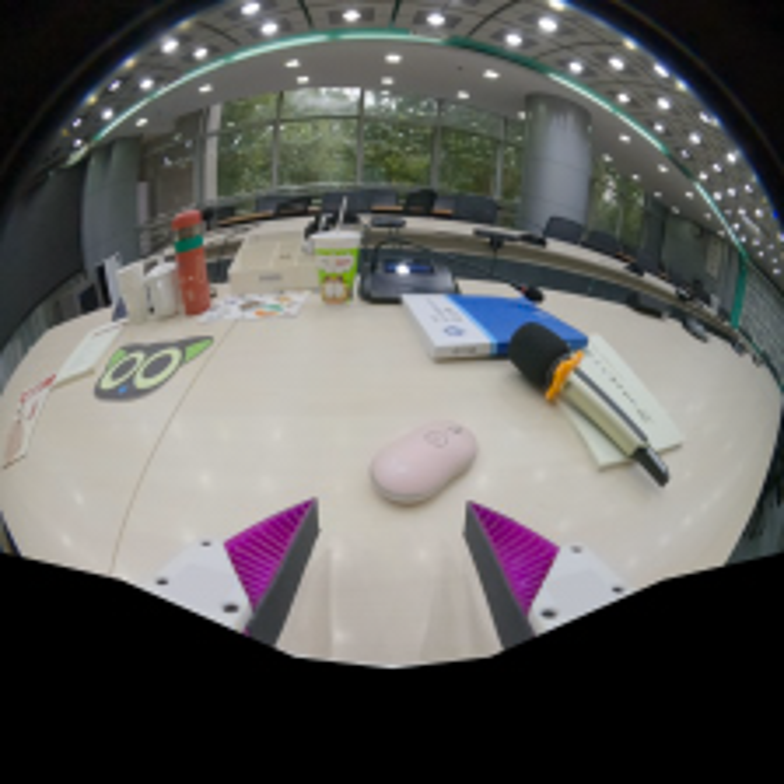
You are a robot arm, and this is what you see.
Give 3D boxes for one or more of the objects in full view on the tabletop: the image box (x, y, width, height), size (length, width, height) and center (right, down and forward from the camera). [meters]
- pink computer mouse: [371, 420, 105, 84], [0.097, 0.051, 0.030], [0.029, 0.061, 0.252] m

